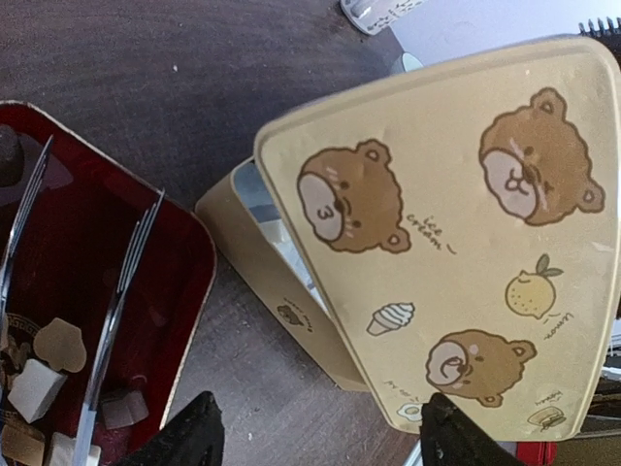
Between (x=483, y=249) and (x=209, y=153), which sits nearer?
(x=483, y=249)

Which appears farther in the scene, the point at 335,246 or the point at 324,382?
the point at 324,382

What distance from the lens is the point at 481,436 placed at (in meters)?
0.06

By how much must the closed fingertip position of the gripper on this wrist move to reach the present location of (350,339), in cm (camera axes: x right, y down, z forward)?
(1.3, -0.9, 5.0)

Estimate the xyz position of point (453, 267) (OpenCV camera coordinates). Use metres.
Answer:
(0.044, 0.008, 0.101)

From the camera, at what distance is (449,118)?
0.255 ft

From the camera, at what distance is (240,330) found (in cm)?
20.1

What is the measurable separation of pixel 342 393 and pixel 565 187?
22.5 cm

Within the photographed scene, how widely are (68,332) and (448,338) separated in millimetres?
166

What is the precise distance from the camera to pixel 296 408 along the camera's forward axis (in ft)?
0.70

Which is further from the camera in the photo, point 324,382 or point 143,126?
point 324,382

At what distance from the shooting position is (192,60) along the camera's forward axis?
8.73 inches

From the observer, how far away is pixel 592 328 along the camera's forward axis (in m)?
0.09

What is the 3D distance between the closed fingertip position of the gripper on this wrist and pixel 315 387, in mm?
147

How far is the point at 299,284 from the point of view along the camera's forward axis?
0.17 m

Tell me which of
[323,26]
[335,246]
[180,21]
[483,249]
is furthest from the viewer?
[323,26]

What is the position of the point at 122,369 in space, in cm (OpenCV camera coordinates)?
(-10.3, 6.7, 14.2)

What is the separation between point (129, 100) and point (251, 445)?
0.791ft

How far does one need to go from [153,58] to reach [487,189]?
0.786ft

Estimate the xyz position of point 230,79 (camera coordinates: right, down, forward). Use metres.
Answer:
(-0.074, -0.137, 0.245)

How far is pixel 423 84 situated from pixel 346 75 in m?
0.34

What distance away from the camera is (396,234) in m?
0.10

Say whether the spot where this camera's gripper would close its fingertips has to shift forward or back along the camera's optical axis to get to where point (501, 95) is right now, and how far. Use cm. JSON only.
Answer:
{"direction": "back", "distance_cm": 2.4}

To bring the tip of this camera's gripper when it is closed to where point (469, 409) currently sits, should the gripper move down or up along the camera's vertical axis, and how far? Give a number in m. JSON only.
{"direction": "down", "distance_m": 0.029}

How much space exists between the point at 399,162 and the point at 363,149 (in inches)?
0.43

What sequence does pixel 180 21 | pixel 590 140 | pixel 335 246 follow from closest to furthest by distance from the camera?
pixel 590 140
pixel 335 246
pixel 180 21

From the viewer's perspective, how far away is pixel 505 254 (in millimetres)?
92
